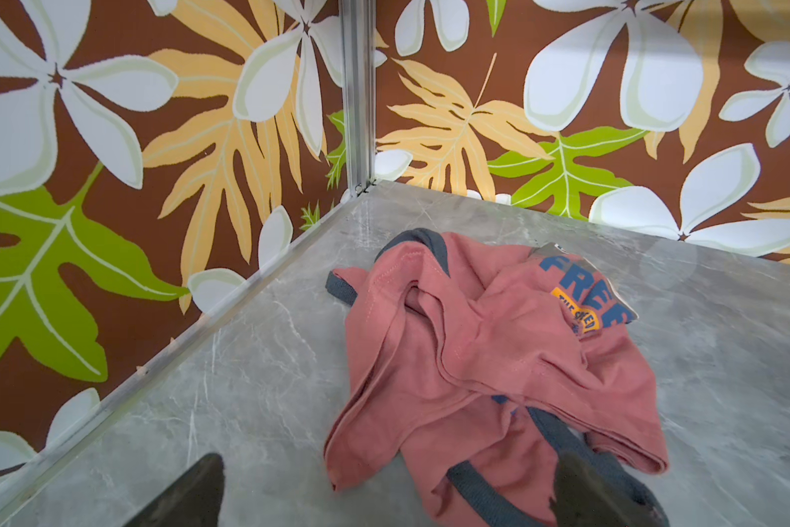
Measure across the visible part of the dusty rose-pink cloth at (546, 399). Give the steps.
True span ≈ 20.0 cm
Opposite edges: (351, 389), (656, 406)
Span in the image = √((656 − 351)² + (406 − 389)²) = 305 px
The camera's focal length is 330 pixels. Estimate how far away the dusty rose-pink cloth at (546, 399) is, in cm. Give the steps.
Distance from the camera = focal length × true span ÷ span in the image = 330 × 20.0 ÷ 305 = 21.6 cm
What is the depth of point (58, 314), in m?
0.238
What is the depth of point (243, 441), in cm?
22.1
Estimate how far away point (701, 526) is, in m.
0.190
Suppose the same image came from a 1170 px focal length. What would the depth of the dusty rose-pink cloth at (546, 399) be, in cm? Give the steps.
Distance from the camera = focal length × true span ÷ span in the image = 1170 × 20.0 ÷ 305 = 76.7 cm
